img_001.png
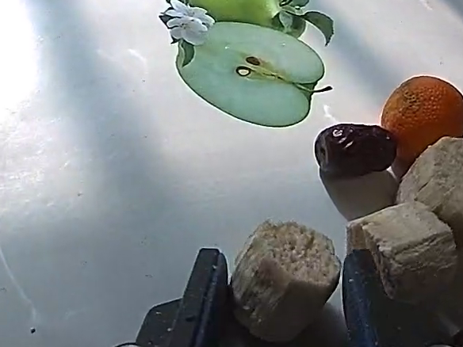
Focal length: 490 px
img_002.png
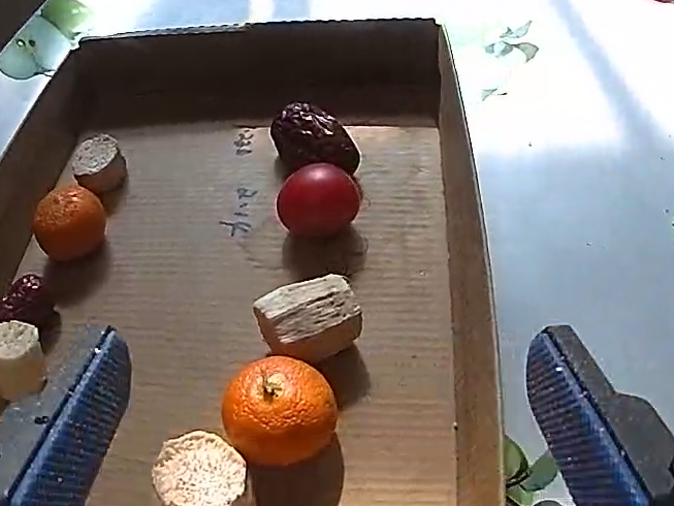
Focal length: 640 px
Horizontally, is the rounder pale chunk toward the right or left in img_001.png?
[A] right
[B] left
[A]
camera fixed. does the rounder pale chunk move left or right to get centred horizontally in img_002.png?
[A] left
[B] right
[B]
